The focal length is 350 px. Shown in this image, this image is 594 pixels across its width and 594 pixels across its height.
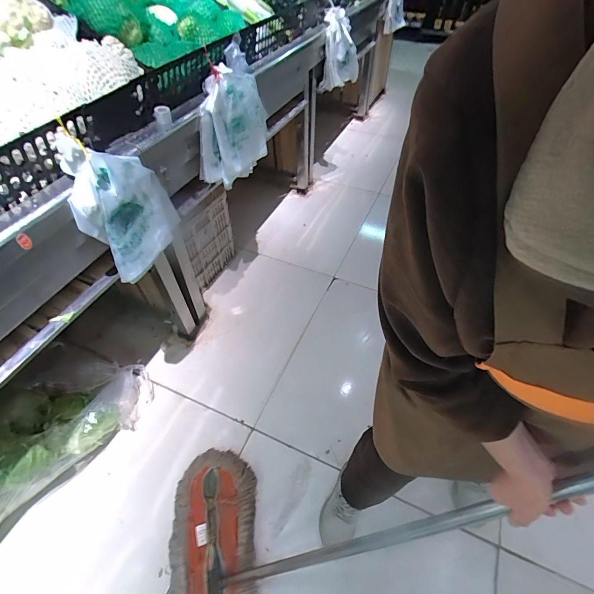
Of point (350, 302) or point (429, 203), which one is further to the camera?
point (350, 302)

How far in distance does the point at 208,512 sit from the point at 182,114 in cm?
119.8

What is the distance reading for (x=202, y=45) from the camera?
1078mm

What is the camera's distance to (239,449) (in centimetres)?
121.0

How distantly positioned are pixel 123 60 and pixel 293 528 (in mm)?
1323

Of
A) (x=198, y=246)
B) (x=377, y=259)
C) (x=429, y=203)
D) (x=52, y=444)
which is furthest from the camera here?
(x=377, y=259)

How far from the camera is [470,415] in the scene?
392mm

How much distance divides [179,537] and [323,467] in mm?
483

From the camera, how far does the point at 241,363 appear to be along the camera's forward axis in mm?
1494

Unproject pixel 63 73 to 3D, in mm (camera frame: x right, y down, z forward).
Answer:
(-463, -444, 686)

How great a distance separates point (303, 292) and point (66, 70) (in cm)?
132.6

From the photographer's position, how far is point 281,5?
5.500 ft

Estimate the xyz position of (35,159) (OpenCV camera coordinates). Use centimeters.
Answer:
(-52.4, -27.5, 69.3)

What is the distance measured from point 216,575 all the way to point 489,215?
117.2cm

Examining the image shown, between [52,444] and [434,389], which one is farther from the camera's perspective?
[52,444]

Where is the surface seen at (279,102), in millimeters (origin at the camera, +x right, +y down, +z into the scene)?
(-84, -904, 1605)

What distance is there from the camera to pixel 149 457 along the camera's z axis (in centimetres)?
121.3

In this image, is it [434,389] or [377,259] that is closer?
[434,389]

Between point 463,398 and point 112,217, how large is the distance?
797mm

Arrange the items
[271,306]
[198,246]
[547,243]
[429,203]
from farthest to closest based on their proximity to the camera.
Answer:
[271,306] → [198,246] → [429,203] → [547,243]

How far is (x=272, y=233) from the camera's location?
2070mm

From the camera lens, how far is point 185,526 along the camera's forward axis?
102.8cm

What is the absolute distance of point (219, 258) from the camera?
1.71m
